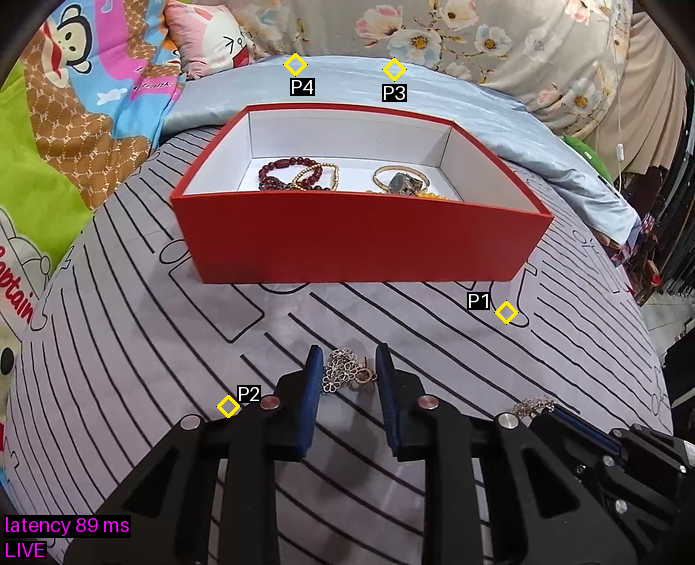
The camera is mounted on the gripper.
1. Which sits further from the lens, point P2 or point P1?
point P1
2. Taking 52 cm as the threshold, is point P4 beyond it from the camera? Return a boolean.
True
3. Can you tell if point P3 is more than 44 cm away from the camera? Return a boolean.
True
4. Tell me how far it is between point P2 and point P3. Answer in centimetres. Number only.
110.2
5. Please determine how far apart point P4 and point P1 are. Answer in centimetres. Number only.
96.7
